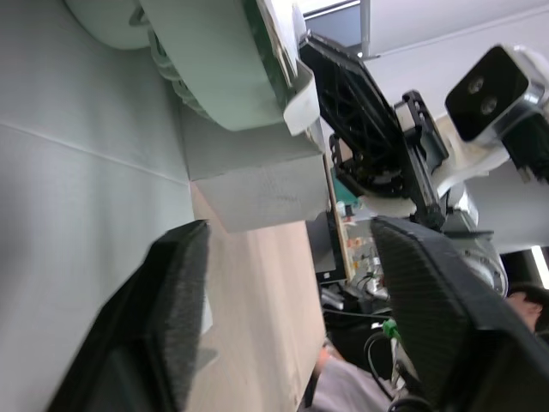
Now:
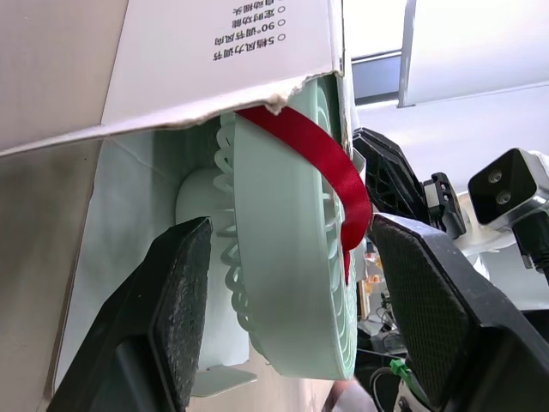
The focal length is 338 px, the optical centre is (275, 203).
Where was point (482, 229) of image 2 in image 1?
[466, 152]
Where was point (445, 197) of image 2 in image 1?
[421, 116]
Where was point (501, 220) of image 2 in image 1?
[489, 131]
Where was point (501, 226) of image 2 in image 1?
[489, 139]
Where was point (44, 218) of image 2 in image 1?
out of view
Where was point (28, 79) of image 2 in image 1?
out of view
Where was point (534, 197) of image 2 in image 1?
[526, 96]
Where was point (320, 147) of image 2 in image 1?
out of view
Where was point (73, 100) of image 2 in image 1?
out of view
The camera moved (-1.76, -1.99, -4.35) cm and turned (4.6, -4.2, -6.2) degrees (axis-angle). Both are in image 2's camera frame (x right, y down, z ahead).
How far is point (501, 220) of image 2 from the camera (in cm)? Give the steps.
Same point in image 1: (489, 131)
Lens distortion: small
With the camera's turn undone = (489, 131) rotated by (-4.6, 4.2, 6.2) degrees = (528, 182)
Parallax in y = 182 - 220 = -38 px
Pixels from centre = 182 - 203 = -21 px
Depth = (focal length * move down - pixels from centre * move ahead) / parallax = (338 * (-1.99) - (-21) * (-4.35)) / (-38) = (-672.62 - 91.35) / (-38) = -763.97 / (-38) = 20.1 cm
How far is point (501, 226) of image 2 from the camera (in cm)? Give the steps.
Same point in image 1: (489, 139)
Lens distortion: small
With the camera's turn undone = (489, 139) rotated by (-4.6, 4.2, 6.2) degrees = (528, 190)
Parallax in y = 190 - 226 = -36 px
Pixels from centre = 190 - 203 = -13 px
Depth = (focal length * move down - pixels from centre * move ahead) / parallax = (338 * (-1.99) - (-13) * (-4.35)) / (-36) = (-672.62 - 56.55) / (-36) = -729.17 / (-36) = 20.3 cm
